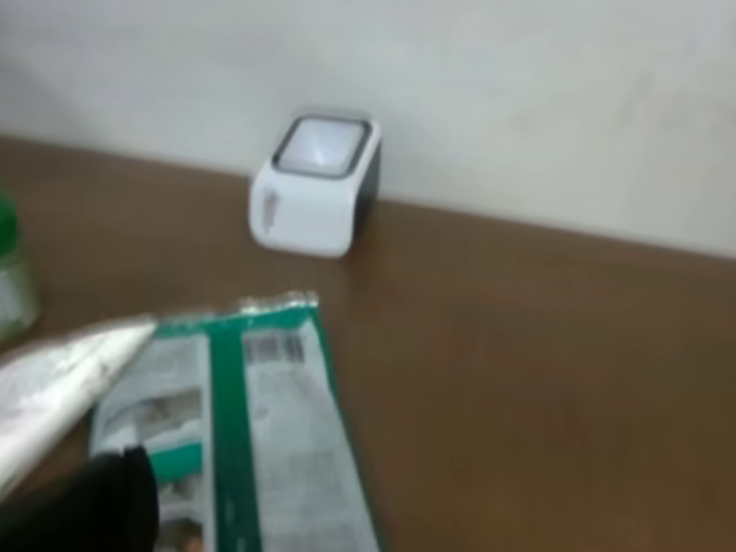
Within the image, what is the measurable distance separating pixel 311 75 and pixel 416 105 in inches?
4.30

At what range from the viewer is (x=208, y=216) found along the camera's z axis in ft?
2.09

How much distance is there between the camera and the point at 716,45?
0.50 meters

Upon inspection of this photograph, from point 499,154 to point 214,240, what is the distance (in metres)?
0.27

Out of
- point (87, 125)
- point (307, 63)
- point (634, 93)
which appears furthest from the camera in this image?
point (87, 125)

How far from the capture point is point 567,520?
33.0 centimetres

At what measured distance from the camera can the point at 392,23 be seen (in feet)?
1.95

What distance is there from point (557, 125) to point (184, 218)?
0.36 m

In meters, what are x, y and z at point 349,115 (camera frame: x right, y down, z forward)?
(-0.015, -0.150, 0.616)

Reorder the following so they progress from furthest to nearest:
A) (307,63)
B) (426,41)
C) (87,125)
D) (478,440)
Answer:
(87,125) → (307,63) → (426,41) → (478,440)

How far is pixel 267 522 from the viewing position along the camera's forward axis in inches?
12.47

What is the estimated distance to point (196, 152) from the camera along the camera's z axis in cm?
74.2

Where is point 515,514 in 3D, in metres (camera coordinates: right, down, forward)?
(0.077, 0.123, 0.334)

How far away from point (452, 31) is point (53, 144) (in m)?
0.49

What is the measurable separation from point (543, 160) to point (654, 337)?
0.696 ft

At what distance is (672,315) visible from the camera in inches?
19.54

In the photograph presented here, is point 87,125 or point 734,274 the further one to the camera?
point 87,125

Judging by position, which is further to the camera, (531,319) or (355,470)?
(531,319)

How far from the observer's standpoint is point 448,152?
0.64 metres

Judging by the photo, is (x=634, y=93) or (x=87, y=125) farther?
(x=87, y=125)

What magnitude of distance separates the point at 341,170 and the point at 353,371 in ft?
0.66

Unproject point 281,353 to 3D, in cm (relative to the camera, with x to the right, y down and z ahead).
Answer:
(-5.3, 4.9, 42.8)

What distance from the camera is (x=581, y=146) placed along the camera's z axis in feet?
1.91
